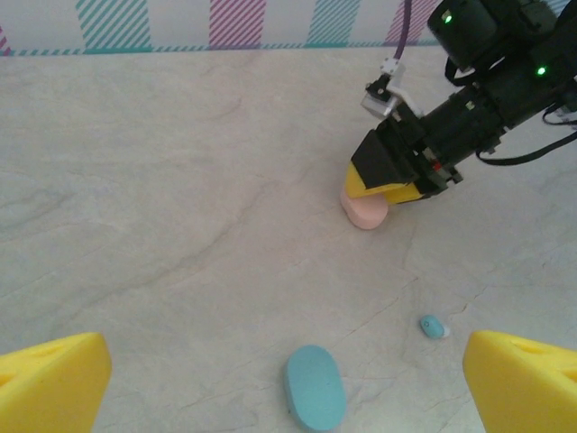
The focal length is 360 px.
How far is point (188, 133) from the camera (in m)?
0.420
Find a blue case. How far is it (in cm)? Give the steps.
Location: (313, 382)
Opposite edges: (287, 395), (342, 381)
Apparent span = √((342 − 287)² + (395 − 381)²) = 57 px
True span ≈ 4.3 cm
Distance from the camera = focal length × true span / apparent span = 360 × 4.3 / 57 = 27.2 cm
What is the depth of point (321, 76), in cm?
55.3
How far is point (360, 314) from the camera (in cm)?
32.7
